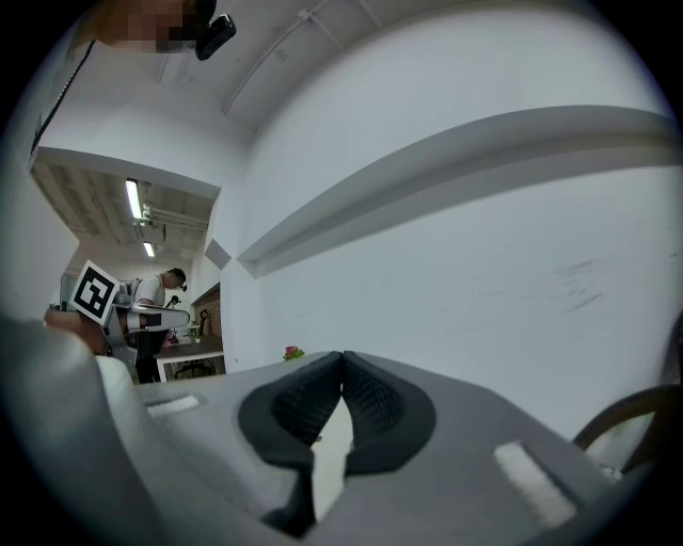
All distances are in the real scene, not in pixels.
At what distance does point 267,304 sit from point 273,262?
11.32 inches

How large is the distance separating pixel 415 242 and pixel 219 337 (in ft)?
7.767

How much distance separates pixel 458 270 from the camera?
0.425 m

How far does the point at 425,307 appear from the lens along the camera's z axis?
47.1 cm

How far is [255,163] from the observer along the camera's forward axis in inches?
45.42

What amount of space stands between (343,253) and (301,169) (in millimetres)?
451

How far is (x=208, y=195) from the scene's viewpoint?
119.2 centimetres

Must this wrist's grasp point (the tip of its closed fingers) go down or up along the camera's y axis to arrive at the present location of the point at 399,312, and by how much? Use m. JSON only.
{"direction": "down", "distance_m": 0.090}

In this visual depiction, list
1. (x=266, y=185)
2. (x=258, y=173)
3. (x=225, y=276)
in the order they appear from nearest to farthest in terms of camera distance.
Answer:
(x=266, y=185) → (x=258, y=173) → (x=225, y=276)

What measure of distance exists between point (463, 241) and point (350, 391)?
0.519 meters

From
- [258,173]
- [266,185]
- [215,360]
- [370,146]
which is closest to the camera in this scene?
[370,146]

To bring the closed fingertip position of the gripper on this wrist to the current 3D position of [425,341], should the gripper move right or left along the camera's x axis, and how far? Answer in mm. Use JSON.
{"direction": "right", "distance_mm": 267}

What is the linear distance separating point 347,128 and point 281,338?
1.126m

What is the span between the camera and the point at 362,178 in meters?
0.513

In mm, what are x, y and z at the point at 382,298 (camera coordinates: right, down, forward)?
(141, 98, 561)

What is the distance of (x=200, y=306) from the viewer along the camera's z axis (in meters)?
3.168

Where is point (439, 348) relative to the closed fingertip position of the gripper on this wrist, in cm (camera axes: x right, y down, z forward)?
(30.2, 18.6, 31.9)

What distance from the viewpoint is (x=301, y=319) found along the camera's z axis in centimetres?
80.1

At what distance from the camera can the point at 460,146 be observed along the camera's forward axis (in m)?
0.364

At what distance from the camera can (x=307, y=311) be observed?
30.66 inches

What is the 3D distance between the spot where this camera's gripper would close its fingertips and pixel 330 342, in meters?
0.627

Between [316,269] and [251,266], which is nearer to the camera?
[316,269]

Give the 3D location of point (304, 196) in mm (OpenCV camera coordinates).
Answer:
(-160, -308, 626)

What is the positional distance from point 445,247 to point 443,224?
0.080 metres

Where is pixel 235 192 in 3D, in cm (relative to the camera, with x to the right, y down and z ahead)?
(-95.8, -69.5, 119.3)

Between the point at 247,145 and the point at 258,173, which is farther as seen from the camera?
the point at 247,145

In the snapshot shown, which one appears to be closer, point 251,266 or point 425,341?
point 425,341
